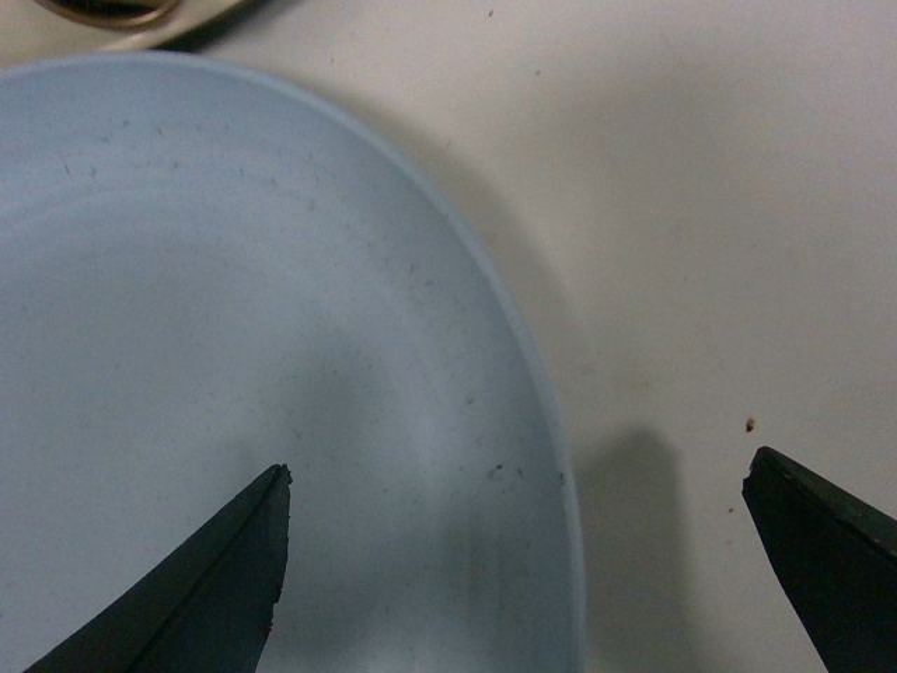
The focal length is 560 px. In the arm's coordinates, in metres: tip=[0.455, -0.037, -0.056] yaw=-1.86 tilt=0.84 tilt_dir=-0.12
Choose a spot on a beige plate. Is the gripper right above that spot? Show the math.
Beige plate: at (32, 31)
Going straight down, the gripper lands at: (495, 470)
Error right in the image ≈ -0.109 m
Error up in the image ≈ 0.103 m
Image right, in the arm's axes = (cos(yaw), sin(yaw)) = (cos(-1.86), sin(-1.86)) = (-0.285, -0.958)
Image up, in the arm's axes = (-sin(yaw), cos(yaw)) = (0.958, -0.285)
Move = error right * image right + error up * image up = -0.109 * (-0.285, -0.958) + 0.103 * (0.958, -0.285) = (0.130, 0.075) m
Goal = tip + move = (0.455, -0.037) + (0.130, 0.075) = (0.585, 0.038) m
Distance to move = sqrt(0.130^2 + 0.075^2) = 0.150 m
Lined up (within 0.02 m)? 0.150 >= 0.02, so no
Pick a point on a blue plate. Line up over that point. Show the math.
Blue plate: at (241, 290)
Going straight down, the gripper lands at: (495, 470)
Error right in the image ≈ -0.061 m
Error up in the image ≈ 0.042 m
Image right, in the arm's axes = (cos(yaw), sin(yaw)) = (cos(-1.86), sin(-1.86)) = (-0.285, -0.958)
Image up, in the arm's axes = (-sin(yaw), cos(yaw)) = (0.958, -0.285)
Move = error right * image right + error up * image up = -0.061 * (-0.285, -0.958) + 0.042 * (0.958, -0.285) = (0.058, 0.046) m
Goal = tip + move = (0.455, -0.037) + (0.058, 0.046) = (0.513, 0.009) m
Distance to move = sqrt(0.058^2 + 0.046^2) = 0.074 m
Already lined up (within 0.02 m)? 0.074 >= 0.02, so no
